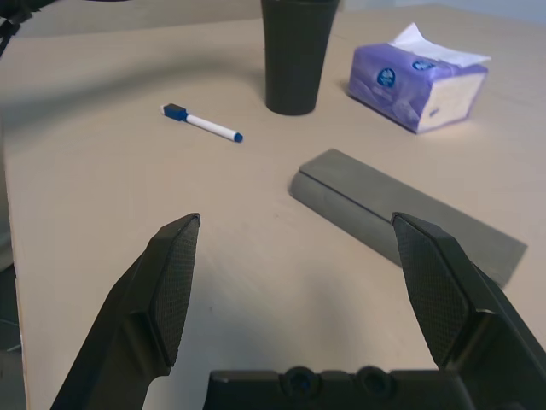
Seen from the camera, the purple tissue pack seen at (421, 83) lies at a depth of 34 centimetres.
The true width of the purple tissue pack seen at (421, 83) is 15 centimetres.
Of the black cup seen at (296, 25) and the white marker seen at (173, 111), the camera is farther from the white marker.
